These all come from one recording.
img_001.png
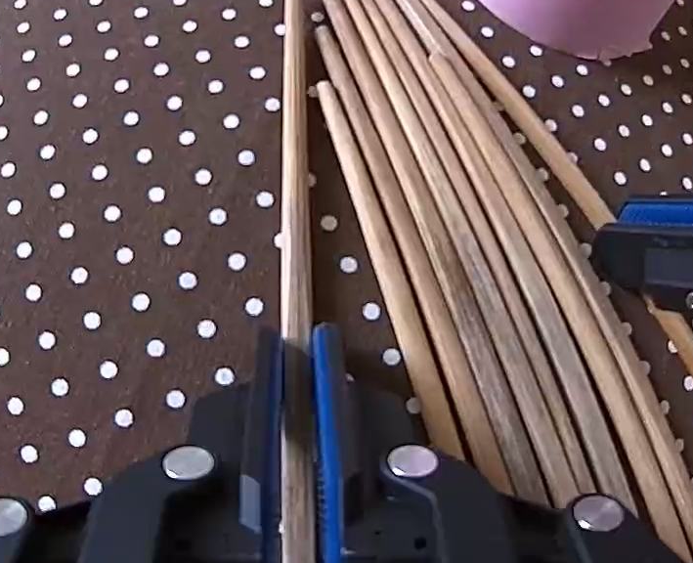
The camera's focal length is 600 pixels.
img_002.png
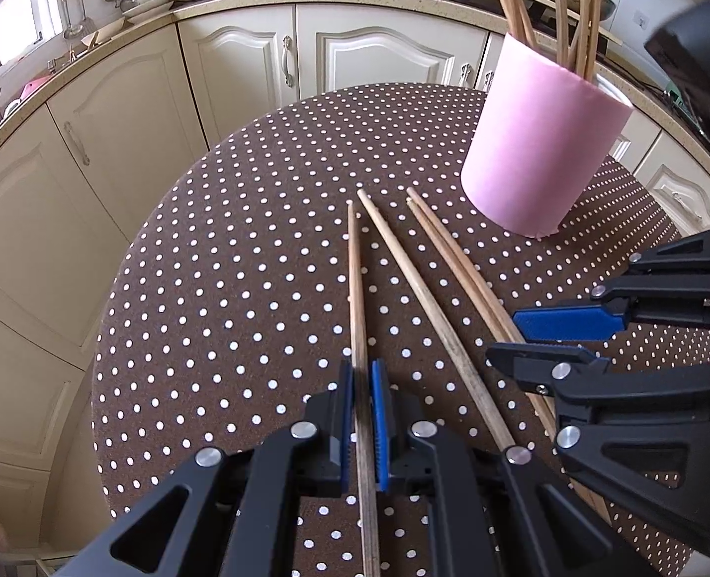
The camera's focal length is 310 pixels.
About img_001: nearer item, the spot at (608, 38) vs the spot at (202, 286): the spot at (202, 286)
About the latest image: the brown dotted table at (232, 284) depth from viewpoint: 14.9 centimetres
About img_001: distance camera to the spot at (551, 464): 12.6 centimetres
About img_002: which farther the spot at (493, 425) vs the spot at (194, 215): the spot at (194, 215)
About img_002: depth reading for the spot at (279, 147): 20.7 centimetres
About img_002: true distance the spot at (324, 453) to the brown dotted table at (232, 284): 10.5 centimetres
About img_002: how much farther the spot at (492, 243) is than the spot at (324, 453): 9.7 centimetres
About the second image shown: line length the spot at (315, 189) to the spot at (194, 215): 8.0 centimetres
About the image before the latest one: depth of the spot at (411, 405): 13.3 centimetres
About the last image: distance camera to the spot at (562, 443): 6.7 centimetres
